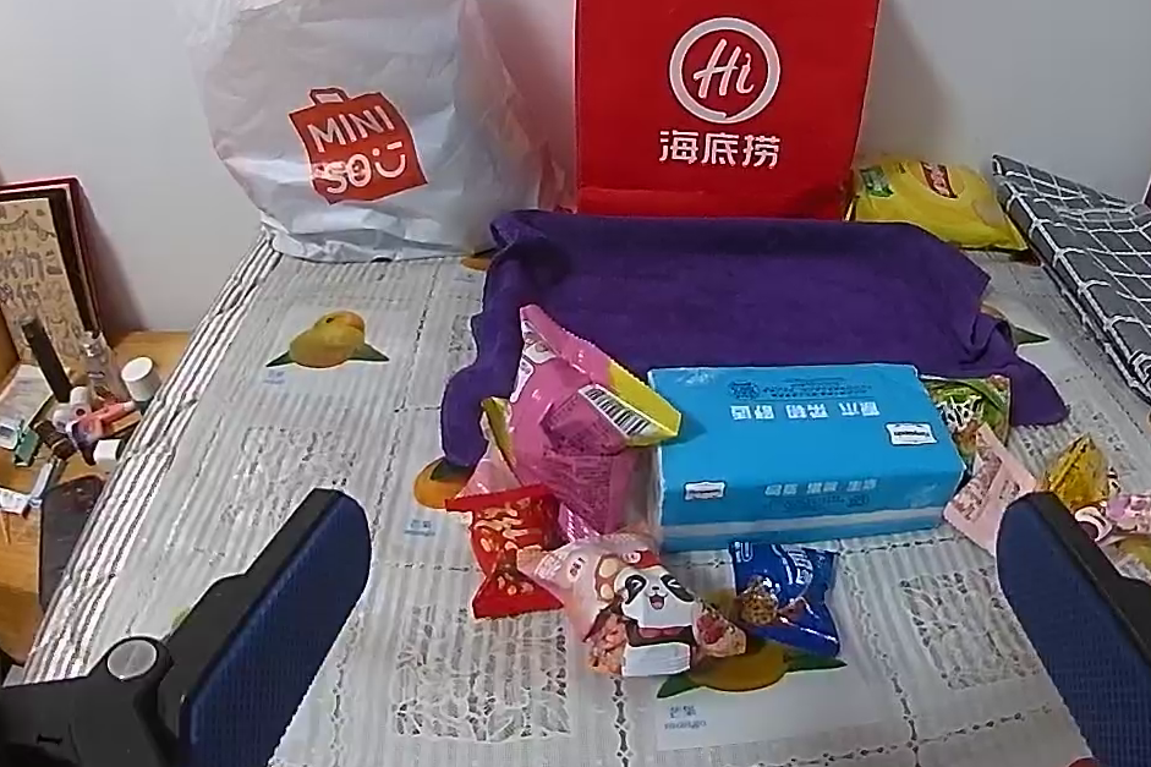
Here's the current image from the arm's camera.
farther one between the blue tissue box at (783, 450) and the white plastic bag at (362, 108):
The white plastic bag
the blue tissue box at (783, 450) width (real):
9.2 cm
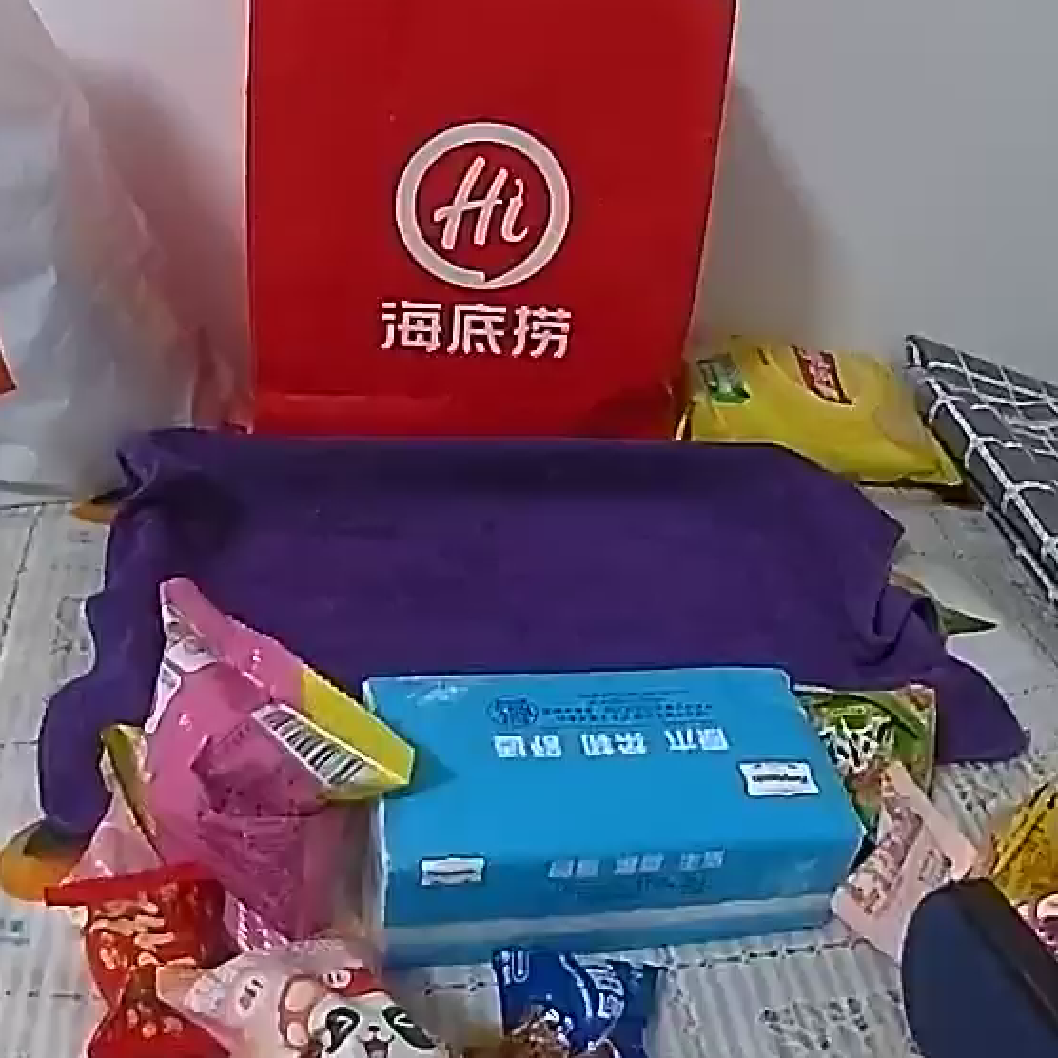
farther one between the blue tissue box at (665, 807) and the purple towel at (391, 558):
The purple towel
